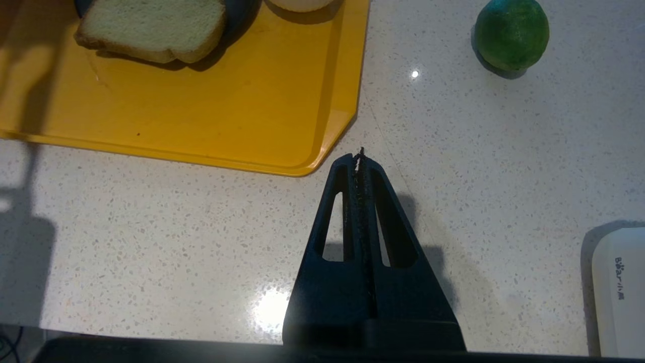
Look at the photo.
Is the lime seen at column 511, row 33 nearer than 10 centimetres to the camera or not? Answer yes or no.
no
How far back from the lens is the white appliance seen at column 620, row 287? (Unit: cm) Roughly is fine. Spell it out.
twenty-five centimetres
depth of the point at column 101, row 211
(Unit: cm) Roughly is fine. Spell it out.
thirty-one centimetres
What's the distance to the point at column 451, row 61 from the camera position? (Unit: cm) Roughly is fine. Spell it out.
thirty-five centimetres
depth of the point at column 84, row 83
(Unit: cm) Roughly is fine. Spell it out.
thirty-four centimetres
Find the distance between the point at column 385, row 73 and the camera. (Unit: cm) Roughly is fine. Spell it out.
thirty-five centimetres
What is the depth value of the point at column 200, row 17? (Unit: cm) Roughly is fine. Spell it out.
thirty-two centimetres
